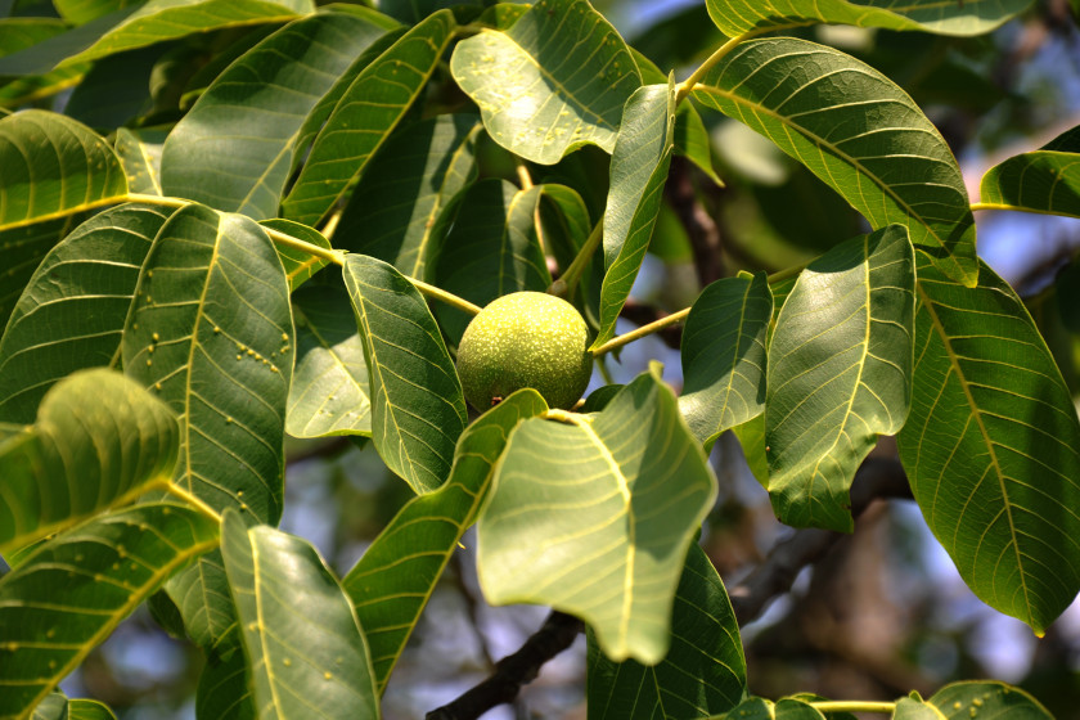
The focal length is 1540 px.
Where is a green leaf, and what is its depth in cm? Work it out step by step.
Position in the image: (217, 354)
Opposite edges: (194, 205), (241, 508)
Span in pixels = sqrt((241 - 194)^2 + (508 - 205)^2) = 307 px
Actual span: about 8.9 cm
Depth = focal length * actual span / span in pixels = 1540 * 8.9 / 307 = 44.6 cm
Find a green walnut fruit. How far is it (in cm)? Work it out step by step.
Position in the image: (525, 351)
Opposite edges: (458, 360), (588, 342)
Span in pixels = sqrt((588 - 458)^2 + (360 - 342)^2) = 131 px
Actual span: about 4.2 cm
Depth = focal length * actual span / span in pixels = 1540 * 4.2 / 131 = 49.4 cm
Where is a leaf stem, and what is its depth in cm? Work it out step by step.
Position in the image: (642, 332)
Opposite edges: (593, 352), (689, 310)
Span in pixels = sqrt((689 - 593)^2 + (352 - 310)^2) = 105 px
Actual span: about 3.4 cm
Depth = focal length * actual span / span in pixels = 1540 * 3.4 / 105 = 49.9 cm
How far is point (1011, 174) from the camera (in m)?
0.496
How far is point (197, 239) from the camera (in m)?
0.464
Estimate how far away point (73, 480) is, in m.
0.393
